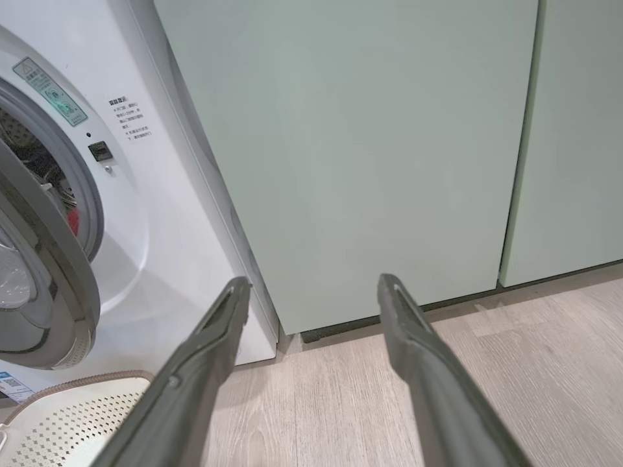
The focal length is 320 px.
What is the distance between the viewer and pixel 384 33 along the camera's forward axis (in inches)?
13.36

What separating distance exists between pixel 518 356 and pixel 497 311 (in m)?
0.109

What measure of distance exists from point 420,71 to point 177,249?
1.296 feet

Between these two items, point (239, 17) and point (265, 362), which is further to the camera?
point (265, 362)

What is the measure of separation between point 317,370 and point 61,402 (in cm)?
45.6

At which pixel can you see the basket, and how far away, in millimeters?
(77, 415), 548 millimeters

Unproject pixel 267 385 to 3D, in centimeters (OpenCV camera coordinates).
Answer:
(-8.4, 29.5, 60.9)

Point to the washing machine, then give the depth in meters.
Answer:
(154, 194), 0.406 meters

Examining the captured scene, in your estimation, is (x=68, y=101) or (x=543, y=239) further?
(x=543, y=239)

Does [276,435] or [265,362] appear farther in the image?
[265,362]

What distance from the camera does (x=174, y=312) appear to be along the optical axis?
0.529m

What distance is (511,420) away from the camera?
476 mm

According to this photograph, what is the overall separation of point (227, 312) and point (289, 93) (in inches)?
12.98

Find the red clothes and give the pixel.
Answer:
[71,220]

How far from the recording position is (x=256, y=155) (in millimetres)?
398

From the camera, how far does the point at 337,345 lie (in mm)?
653

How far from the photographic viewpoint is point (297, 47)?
338mm

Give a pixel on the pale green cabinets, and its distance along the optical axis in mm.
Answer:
(382, 162), 422 mm

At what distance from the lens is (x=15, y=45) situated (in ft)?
1.020

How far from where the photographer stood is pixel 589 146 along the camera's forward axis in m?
0.438

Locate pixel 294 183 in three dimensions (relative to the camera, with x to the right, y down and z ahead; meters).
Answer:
(-0.023, -0.066, 0.425)
